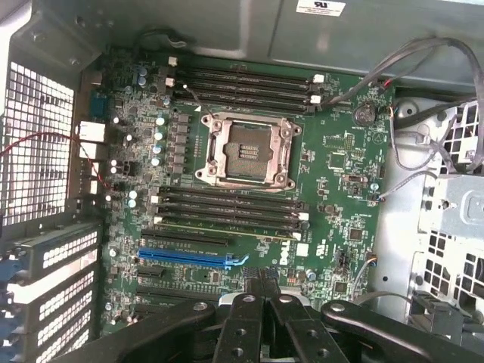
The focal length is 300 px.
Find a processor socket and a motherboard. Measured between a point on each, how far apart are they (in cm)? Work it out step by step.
Processor socket: at (249, 145), depth: about 30.5 cm
Motherboard: at (236, 175), depth: about 30.7 cm
Offset across the image: about 3.4 cm
Depth offset = 30.7 - 30.5 = 0.2 cm
Distance = sqrt(offset across the image^2 + depth offset^2) = sqrt(3.4^2 + 0.2^2) = 3.4 cm
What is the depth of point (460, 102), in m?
0.31
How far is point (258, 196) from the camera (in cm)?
30.9
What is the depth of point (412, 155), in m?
0.33
